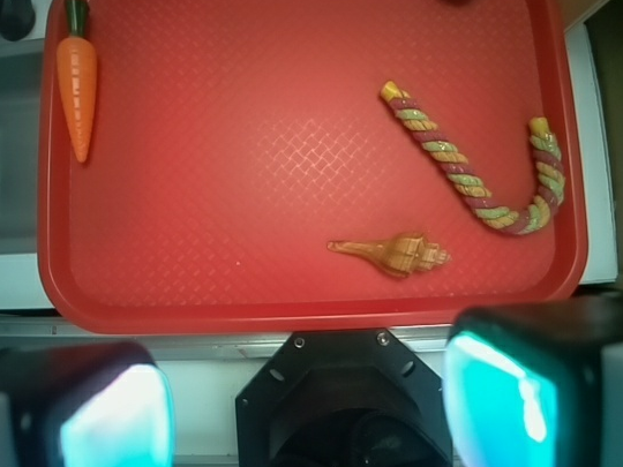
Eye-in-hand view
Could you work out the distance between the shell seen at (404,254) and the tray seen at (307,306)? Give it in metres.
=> 0.080 metres
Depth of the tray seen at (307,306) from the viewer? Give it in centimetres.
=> 28.3 centimetres
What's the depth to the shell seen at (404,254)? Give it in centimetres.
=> 26.4 centimetres
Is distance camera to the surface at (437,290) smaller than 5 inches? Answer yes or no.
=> no
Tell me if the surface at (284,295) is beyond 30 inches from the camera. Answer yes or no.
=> no
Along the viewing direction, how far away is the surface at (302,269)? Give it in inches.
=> 11.3 inches
